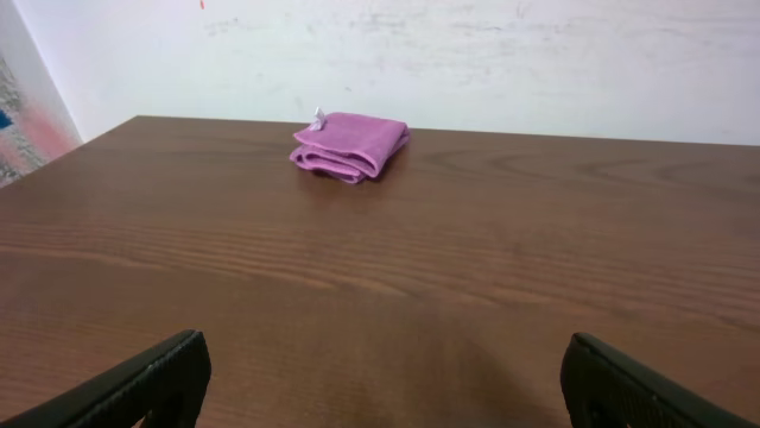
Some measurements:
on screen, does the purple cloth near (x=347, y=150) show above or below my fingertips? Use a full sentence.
The purple cloth near (x=347, y=150) appears above the fingertips in the camera image.
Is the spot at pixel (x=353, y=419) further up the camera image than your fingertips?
No.
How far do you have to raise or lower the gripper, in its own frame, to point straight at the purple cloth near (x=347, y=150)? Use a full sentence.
In the gripper's frame, the vertical correction needed to align with the purple cloth near (x=347, y=150) is 0.059 metres down.
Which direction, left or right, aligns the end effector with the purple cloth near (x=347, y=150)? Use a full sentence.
For alignment with the purple cloth, the direction of travel is left.
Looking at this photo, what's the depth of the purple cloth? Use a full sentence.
In camera coordinates, the purple cloth has a depth of 0.452 metres.
